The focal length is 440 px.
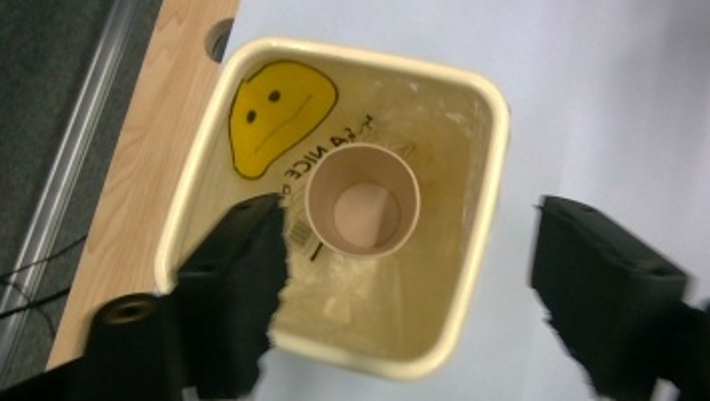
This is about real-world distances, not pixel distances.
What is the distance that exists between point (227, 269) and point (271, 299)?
23 millimetres

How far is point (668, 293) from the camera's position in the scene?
0.07 m

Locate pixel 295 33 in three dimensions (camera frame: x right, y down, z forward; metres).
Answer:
(-0.055, -0.157, 0.415)

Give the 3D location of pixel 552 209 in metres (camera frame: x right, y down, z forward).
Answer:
(0.042, 0.002, 0.091)

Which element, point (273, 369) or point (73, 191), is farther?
point (73, 191)

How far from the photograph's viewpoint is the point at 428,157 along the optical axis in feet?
1.01

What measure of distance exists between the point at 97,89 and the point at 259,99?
50.82 inches

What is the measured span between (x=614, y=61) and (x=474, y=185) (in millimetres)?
227

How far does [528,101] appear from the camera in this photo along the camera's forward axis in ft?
1.19

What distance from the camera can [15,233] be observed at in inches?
49.85

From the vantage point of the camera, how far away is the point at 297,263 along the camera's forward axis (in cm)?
35.5

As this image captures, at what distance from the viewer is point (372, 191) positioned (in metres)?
0.35

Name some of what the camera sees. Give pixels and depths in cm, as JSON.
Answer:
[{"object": "square tub", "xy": [486, 221], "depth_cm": 20.5}, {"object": "matt brown paper cup", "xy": [362, 201], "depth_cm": 35.2}]

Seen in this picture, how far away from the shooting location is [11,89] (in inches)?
54.12

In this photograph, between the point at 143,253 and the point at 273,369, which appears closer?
the point at 273,369

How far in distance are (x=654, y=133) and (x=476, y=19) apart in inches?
6.95

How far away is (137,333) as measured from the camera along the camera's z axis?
64 mm

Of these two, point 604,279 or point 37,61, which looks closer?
point 604,279
